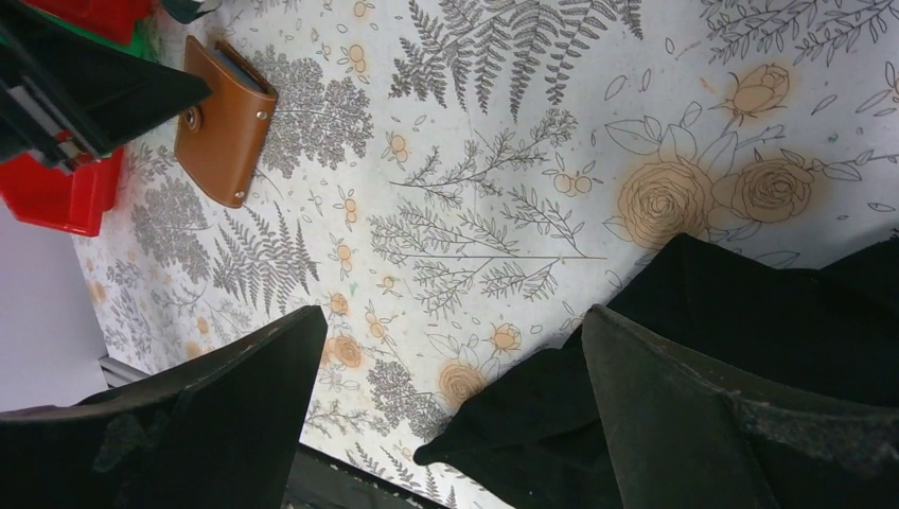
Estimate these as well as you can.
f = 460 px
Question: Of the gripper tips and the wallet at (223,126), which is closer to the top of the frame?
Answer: the wallet at (223,126)

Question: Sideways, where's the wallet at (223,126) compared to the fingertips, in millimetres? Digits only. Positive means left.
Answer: 166

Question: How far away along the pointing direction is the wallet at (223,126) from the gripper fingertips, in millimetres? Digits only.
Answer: 203

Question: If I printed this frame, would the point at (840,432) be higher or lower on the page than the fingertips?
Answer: lower

